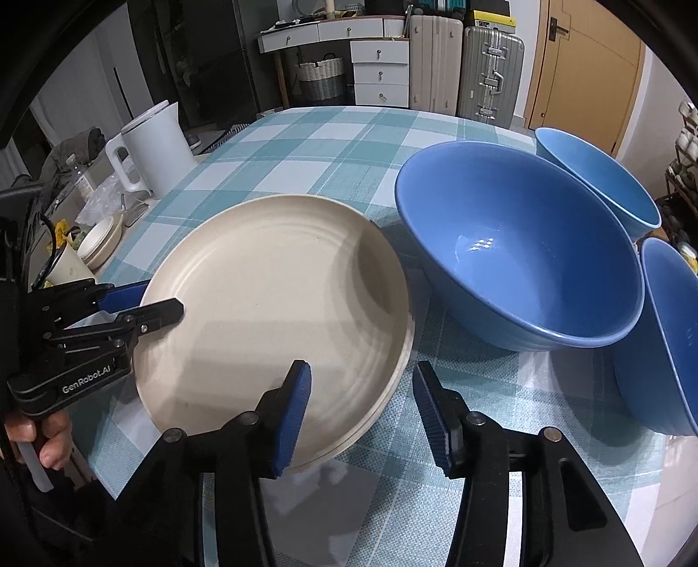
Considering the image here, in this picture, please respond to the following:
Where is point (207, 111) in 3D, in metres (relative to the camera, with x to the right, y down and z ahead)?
(-1.499, -1.830, 1.770)

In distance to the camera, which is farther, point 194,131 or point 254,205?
point 194,131

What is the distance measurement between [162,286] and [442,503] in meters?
0.264

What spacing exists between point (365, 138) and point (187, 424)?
43.3 cm

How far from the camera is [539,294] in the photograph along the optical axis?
7.62 inches

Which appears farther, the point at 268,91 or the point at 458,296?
the point at 268,91

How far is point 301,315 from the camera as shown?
18.9cm

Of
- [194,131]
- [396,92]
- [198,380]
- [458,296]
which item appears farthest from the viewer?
[194,131]

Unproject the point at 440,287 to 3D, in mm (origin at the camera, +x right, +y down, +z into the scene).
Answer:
(40, -6, 132)

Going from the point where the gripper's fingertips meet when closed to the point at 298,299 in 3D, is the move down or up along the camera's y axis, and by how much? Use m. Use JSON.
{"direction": "up", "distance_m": 0.037}

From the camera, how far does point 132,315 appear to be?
0.132 m

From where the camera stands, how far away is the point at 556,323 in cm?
17.4

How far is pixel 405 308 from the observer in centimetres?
16.0

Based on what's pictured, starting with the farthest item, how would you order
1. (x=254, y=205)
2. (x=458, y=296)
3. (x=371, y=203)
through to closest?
(x=371, y=203), (x=254, y=205), (x=458, y=296)

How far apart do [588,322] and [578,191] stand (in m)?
0.109

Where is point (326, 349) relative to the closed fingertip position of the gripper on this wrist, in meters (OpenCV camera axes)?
(-0.025, -0.004, 0.045)

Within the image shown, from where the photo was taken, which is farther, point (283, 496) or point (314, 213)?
point (314, 213)

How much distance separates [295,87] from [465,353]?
2.306 meters

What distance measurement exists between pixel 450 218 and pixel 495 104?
1773 millimetres

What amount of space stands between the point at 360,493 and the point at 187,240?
244mm

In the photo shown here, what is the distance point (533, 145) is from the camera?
0.376m

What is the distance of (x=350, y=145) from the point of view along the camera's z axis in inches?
14.29

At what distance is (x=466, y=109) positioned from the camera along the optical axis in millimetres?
1341

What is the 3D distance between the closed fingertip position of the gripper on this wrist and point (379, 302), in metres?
0.064

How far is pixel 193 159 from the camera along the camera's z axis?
582 mm

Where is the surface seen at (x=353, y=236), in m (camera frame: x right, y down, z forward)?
(-0.007, -0.052, 0.214)

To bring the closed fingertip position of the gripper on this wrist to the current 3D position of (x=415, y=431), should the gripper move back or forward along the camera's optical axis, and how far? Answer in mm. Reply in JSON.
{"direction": "forward", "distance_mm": 25}
